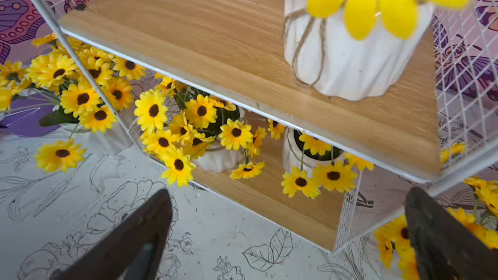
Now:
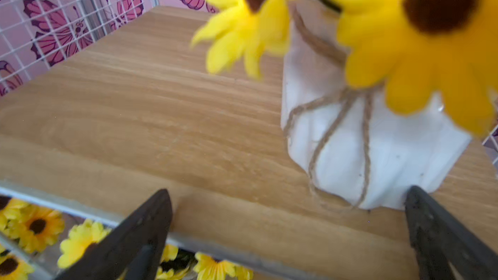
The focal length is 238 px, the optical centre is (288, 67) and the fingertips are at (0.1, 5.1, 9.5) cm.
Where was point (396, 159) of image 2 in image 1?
[342, 56]
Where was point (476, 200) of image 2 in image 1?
[410, 100]
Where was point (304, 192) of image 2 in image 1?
[290, 76]
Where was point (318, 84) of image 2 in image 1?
[301, 1]
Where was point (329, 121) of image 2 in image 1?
[304, 27]
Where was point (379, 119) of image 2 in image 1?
[332, 26]
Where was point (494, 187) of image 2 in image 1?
[428, 96]
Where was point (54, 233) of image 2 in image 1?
[127, 101]
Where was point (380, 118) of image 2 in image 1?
[332, 25]
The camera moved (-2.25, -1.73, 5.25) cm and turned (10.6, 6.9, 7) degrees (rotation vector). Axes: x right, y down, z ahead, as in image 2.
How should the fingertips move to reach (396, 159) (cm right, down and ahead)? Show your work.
In image 1: (342, 56)
Lens distortion: small
With the camera's turn undone = (342, 56) rotated by (-10.6, -6.9, -7) degrees = (314, 95)
Parallax in x = 314 − 396 = -82 px
Pixels from centre = 314 − 288 = 26 px
Depth = (focal length × move right − pixels from centre × move ahead) ÷ parallax = (238 × (-2.25) − 26 × 5.25) ÷ (-82) = (-535.5 − 136.5) ÷ (-82) = -672 ÷ (-82) = 8.2 cm
Right of the camera ≈ 3.7 cm
Down from the camera ≈ 3.0 cm
From the fingertips = (right, down, depth) − fingertips = (3.7, 3.0, 8.2) − (0.1, 5.1, 9.5) = (3.6, -2.1, -1.3) cm
If I closed now, would that point be between the fingertips? no
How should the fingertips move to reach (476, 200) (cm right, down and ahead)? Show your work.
In image 1: (410, 100)
Lens distortion: small
With the camera's turn undone = (410, 100) rotated by (-10.6, -6.9, -7) degrees = (385, 130)
Parallax in x = 385 − 476 = -91 px
Pixels from centre = 385 − 288 = 97 px
Depth = (focal length × move right − pixels from centre × move ahead) ÷ parallax = (238 × (-2.25) − 97 × 5.25) ÷ (-91) = (-535.5 − 509.25) ÷ (-91) = -1044.75 ÷ (-91) = 11.5 cm
Right of the camera ≈ 9.1 cm
Down from the camera ≈ 6.1 cm
From the fingertips = (right, down, depth) − fingertips = (9.1, 6.1, 11.5) − (0.1, 5.1, 9.5) = (9.0, 1.0, 2.0) cm
If I closed now, would that point be between the fingertips? no
